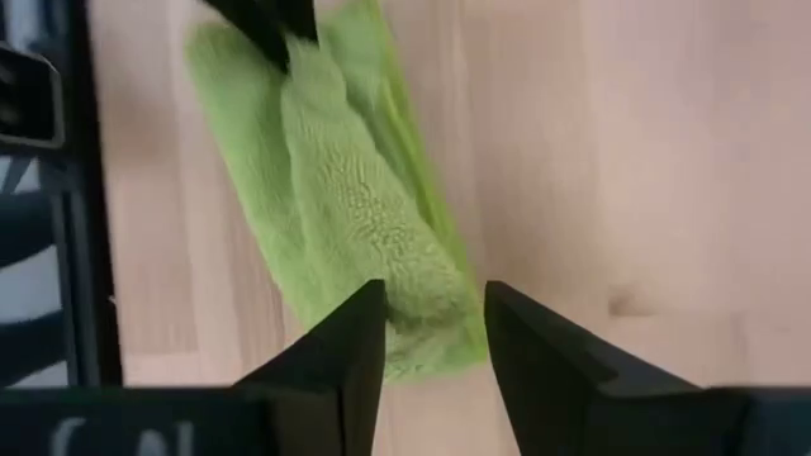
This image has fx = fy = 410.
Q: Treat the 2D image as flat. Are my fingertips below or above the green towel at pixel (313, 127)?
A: The fingertips appear below the green towel at pixel (313, 127) in the 2D image.
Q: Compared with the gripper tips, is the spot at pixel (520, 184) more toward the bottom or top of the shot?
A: The spot at pixel (520, 184) is nearer the top of the shot than the gripper tips.
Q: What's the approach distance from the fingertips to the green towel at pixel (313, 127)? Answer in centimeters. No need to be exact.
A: Approx. 6 centimeters.
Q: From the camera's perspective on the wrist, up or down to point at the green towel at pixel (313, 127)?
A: Up, in the camera frame.
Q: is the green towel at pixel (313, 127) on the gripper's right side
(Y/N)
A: N
